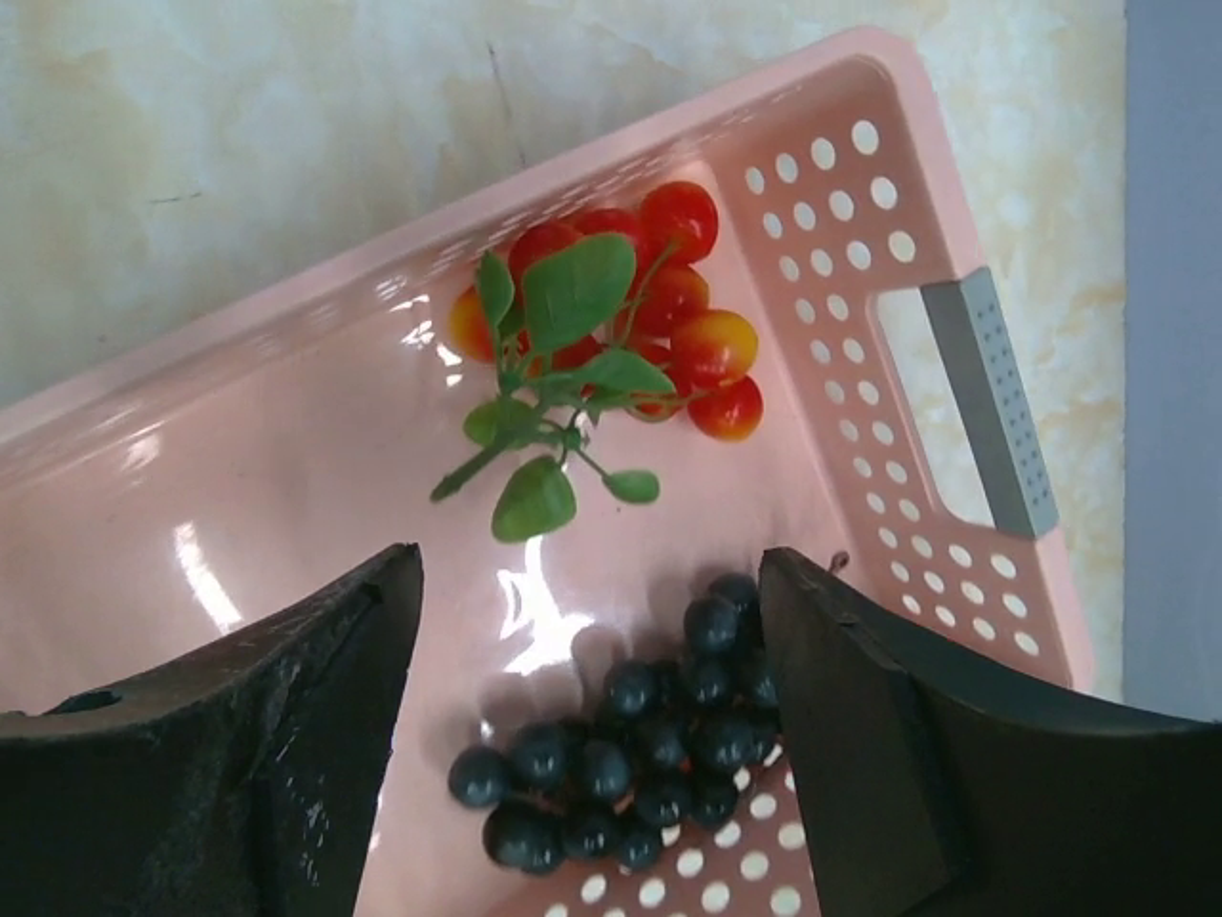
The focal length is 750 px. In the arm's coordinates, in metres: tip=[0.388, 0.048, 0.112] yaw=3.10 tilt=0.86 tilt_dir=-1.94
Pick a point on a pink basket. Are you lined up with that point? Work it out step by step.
Pink basket: at (287, 478)
Going straight down, the gripper lands at: (512, 519)
Gap right in the image: about -0.059 m
Gap up in the image: about 0.011 m
Image right, in the arm's axes = (cos(yaw), sin(yaw)) = (cos(3.10), sin(3.10)) = (-0.999, 0.042)
Image up, in the arm's axes = (-sin(yaw), cos(yaw)) = (-0.042, -0.999)
Move = gap right * image right + gap up * image up = -0.059 * (-0.999, 0.042) + 0.011 * (-0.042, -0.999) = (0.058, -0.013) m
Target = tip + move = (0.388, 0.048) + (0.058, -0.013) = (0.446, 0.035) m
Distance to move = sqrt(0.058^2 + (-0.013)^2) = 0.059 m
Lined up (within 0.02 m)? 0.059 >= 0.02, so no
